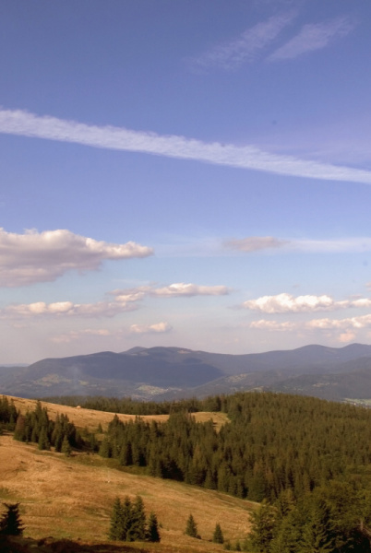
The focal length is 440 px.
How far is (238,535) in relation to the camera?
7569cm

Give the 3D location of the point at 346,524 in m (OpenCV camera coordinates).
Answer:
(26.85, 41.47, 73.75)

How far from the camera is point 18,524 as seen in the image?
4897 cm

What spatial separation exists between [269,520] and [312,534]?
944 centimetres

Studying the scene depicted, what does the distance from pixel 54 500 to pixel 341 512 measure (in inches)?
2001

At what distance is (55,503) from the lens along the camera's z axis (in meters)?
74.4

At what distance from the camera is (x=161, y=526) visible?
74.8 metres

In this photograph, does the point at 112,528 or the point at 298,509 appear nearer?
the point at 112,528

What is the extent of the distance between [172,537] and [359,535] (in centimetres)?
3407

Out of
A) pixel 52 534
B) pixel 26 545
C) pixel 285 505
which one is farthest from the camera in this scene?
pixel 285 505

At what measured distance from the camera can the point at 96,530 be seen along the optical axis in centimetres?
6238

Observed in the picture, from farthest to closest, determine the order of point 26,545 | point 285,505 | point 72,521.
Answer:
point 285,505 > point 72,521 > point 26,545

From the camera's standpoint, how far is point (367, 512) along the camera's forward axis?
77188mm

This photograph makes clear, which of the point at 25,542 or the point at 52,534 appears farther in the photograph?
the point at 52,534

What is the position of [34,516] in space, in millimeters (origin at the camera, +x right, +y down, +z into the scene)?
(-22321, 35563, 65438)

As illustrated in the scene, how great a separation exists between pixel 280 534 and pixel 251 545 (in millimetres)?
6429

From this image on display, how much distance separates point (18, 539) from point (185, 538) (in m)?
29.8

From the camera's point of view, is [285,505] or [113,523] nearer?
[113,523]

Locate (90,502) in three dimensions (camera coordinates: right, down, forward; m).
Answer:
(-16.97, 40.65, 79.38)

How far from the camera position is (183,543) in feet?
202

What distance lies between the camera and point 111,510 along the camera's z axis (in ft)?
256

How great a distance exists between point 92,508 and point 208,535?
20240 mm

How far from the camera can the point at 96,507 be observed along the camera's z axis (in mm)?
77500
